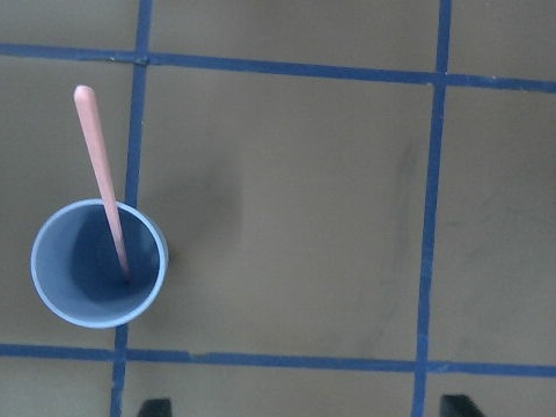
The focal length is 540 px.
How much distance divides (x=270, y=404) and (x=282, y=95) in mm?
250

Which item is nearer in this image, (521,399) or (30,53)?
(30,53)

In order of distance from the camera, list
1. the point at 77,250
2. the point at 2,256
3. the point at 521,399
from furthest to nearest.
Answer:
the point at 521,399 → the point at 2,256 → the point at 77,250

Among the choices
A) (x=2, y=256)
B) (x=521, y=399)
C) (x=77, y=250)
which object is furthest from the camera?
(x=521, y=399)

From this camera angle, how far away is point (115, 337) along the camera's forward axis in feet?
1.391

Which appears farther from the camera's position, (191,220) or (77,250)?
(191,220)

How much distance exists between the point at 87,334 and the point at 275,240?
0.167 meters

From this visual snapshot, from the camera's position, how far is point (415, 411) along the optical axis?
0.440m

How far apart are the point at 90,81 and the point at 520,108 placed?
34.9 cm

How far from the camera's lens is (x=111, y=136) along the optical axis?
42.4cm

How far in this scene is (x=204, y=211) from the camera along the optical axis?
0.428m

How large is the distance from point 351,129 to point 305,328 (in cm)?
16.6

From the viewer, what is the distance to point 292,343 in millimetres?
433

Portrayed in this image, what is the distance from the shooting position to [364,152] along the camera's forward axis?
0.437 meters

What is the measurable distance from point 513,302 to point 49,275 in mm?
359

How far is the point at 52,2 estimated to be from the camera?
0.421 m

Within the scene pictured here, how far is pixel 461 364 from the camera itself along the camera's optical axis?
44.3 cm

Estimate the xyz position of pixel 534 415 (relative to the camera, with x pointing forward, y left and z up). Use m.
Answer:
(0.447, -0.215, -0.173)

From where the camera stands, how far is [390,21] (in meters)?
0.439

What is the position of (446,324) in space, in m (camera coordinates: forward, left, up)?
(0.442, -0.139, -0.096)

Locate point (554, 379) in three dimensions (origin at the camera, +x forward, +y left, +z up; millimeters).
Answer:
(448, -231, -143)

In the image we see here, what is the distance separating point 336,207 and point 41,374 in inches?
10.67

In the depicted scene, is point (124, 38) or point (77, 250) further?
point (124, 38)
